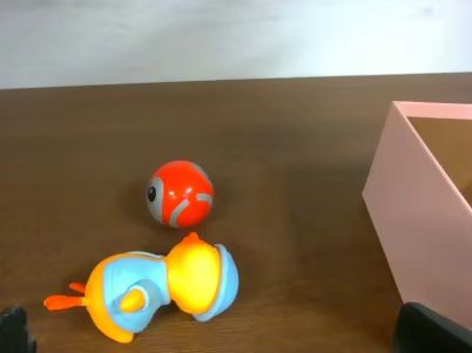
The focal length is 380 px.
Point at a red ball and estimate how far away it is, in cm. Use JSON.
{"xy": [181, 188], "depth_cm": 31.1}
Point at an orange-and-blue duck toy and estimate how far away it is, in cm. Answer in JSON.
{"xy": [139, 279], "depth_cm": 23.7}
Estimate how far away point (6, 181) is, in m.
0.40
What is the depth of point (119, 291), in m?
0.23
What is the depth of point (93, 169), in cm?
41.7
